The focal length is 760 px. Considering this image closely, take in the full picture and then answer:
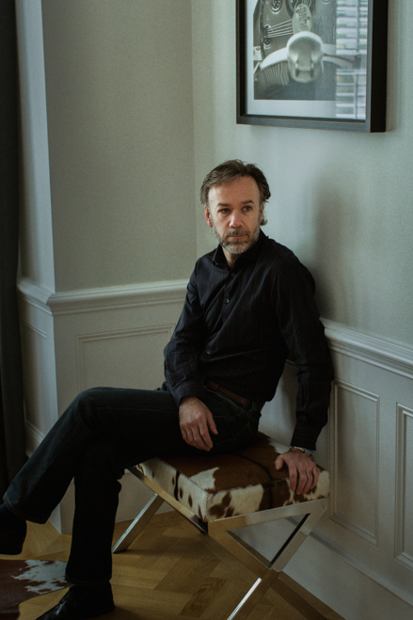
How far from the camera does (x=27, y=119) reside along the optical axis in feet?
9.22

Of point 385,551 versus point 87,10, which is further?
point 87,10

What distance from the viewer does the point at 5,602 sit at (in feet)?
7.82

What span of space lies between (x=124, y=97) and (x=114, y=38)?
0.20 meters

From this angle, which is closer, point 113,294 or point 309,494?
point 309,494

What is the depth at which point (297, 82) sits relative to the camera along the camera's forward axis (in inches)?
87.7

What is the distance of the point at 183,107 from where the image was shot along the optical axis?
288 centimetres

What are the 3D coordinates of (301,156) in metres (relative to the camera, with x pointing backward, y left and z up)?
(-2.31, -0.29, 0.46)

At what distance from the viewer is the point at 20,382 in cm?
300

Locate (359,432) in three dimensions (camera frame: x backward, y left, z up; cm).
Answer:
(-215, -44, -35)

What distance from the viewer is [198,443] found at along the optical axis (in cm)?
219

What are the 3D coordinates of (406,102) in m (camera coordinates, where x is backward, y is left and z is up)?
(-1.85, -0.49, 0.50)

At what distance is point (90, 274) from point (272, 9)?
3.62 feet

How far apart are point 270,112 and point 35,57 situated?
889mm

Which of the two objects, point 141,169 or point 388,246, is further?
point 141,169

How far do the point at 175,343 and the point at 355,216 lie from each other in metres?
0.72

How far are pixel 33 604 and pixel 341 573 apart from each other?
38.3 inches

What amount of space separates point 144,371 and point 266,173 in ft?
3.01

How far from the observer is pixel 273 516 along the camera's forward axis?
81.4 inches

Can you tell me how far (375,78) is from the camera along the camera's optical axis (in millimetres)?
1896

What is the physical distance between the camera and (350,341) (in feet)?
6.92
